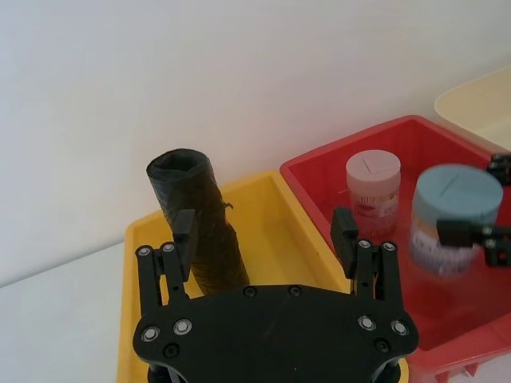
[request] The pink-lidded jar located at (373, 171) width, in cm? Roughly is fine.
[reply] Approximately 5 cm
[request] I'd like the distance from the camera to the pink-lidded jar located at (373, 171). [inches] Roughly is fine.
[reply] Approximately 12 in
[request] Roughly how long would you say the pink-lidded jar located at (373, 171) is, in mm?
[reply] Approximately 93 mm
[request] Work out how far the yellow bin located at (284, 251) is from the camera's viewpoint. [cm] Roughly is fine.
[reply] Approximately 36 cm
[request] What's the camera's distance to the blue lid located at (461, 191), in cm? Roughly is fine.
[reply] Approximately 19 cm
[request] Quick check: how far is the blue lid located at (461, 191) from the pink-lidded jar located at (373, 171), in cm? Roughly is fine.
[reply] Approximately 11 cm
